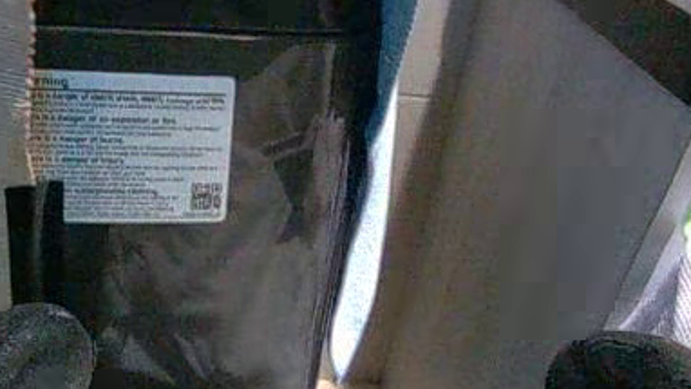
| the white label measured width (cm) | 6.1 |
